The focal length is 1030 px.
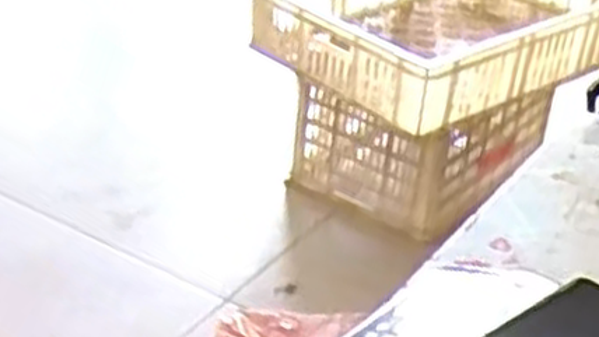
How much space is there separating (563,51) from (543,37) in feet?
0.246

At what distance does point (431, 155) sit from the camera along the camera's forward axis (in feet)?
5.124

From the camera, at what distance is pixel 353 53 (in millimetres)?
1526

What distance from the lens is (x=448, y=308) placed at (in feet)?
2.481

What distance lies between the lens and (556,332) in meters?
0.695

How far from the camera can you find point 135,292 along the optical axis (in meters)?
1.632

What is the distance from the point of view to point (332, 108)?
5.629 feet

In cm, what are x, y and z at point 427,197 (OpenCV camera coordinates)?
(20.0, 4.6, 161.5)

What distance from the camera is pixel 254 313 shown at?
1182 mm

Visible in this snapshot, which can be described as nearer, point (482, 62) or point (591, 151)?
point (591, 151)

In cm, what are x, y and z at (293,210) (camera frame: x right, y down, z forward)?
(-1.0, 6.9, 168.7)

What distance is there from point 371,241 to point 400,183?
0.380 ft

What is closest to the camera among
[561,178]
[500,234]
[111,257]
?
[500,234]

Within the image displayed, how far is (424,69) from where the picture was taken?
1434 millimetres

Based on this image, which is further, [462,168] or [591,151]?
[462,168]

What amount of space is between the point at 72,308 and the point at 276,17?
0.557 metres

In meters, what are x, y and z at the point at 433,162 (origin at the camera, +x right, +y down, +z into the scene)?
(0.202, -0.008, 1.571)

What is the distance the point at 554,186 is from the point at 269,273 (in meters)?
0.647

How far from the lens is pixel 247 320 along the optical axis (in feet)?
3.836

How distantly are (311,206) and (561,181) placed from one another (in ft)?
2.374

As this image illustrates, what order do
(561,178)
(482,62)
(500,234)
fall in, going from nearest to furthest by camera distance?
(500,234)
(561,178)
(482,62)

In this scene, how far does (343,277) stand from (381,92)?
284mm
